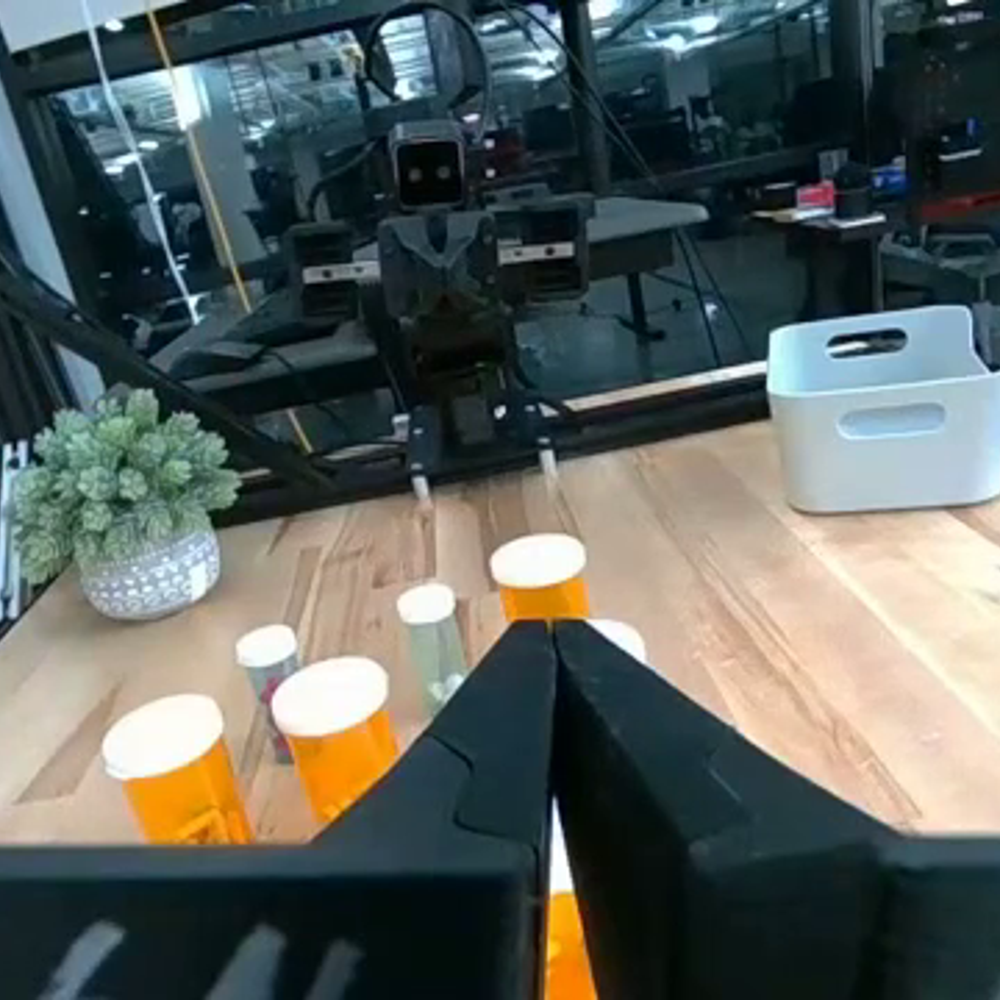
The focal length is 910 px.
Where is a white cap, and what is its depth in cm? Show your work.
Location: (162, 737)
Endpoints: (104, 755), (220, 717)
Size in the image = sqrt((220 - 104)^2 + (755 - 717)^2) = 122 px
Real size ≈ 4.5 cm
Depth = focal length * real size / size in the image = 910 * 4.5 / 122 = 33.6 cm
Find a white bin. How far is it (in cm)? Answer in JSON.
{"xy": [890, 418], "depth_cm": 52.6}
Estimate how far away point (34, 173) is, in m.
3.373
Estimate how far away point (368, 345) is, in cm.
112.0
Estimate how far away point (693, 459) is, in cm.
70.7
